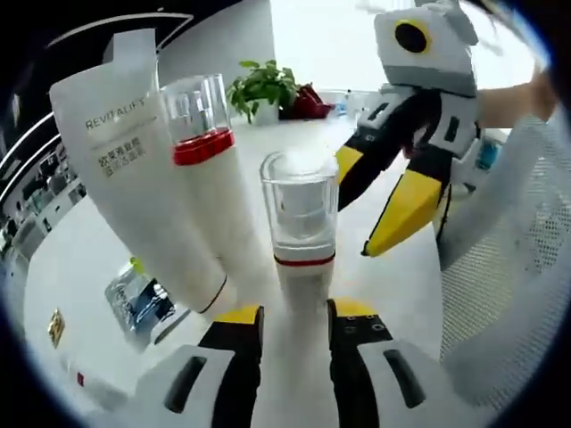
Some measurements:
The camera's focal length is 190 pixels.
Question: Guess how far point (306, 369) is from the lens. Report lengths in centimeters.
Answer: 9.9 cm

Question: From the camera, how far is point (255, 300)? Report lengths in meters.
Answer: 0.150 m

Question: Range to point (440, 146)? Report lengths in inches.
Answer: 2.9 in

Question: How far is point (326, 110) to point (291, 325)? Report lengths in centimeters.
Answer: 94.6 cm

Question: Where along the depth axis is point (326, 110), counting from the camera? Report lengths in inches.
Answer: 32.7 in

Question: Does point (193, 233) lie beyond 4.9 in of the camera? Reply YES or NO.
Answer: NO

